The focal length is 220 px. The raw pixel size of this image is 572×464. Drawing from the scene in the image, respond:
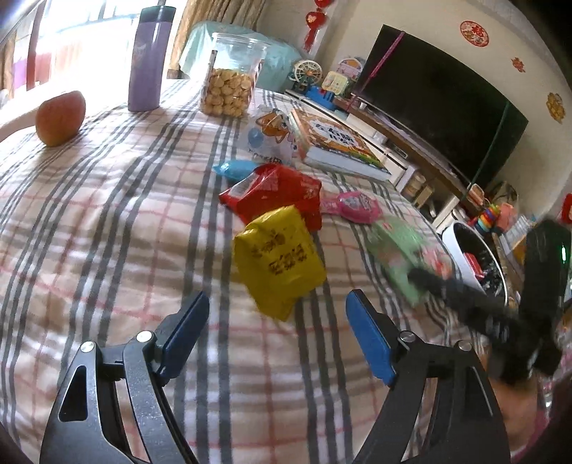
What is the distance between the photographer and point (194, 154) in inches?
9.37

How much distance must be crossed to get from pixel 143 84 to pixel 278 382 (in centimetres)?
42.9

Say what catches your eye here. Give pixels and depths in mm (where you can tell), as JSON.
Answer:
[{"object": "crinkled yellow foil snack packet", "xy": [279, 261], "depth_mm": 121}, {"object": "pink round plastic toy", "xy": [352, 205], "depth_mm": 233}, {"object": "small blue wrapper", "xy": [236, 168], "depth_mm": 209}, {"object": "orange-red apple", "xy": [61, 118]}, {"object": "purple tumbler", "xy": [148, 61]}, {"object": "red foil snack bag", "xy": [275, 193], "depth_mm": 161}]

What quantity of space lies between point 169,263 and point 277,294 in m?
0.077

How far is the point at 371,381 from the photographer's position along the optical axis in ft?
0.414

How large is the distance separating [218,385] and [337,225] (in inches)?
7.12

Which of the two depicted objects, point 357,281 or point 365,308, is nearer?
point 365,308

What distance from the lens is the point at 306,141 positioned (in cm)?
29.9

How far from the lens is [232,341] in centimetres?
12.4

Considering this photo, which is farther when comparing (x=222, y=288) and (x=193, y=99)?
(x=193, y=99)

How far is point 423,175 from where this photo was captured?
1.235 m

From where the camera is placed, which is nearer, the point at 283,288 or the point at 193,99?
the point at 283,288

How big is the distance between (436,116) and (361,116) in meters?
0.547

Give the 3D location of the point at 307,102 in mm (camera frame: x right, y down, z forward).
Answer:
(250, -1037, 1493)

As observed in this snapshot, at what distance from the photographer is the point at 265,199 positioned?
6.22 inches

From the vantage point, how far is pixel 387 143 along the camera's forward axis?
1309mm

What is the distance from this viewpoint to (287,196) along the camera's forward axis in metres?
0.166

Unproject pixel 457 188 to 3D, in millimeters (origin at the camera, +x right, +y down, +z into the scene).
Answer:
(1119, -285, 987)
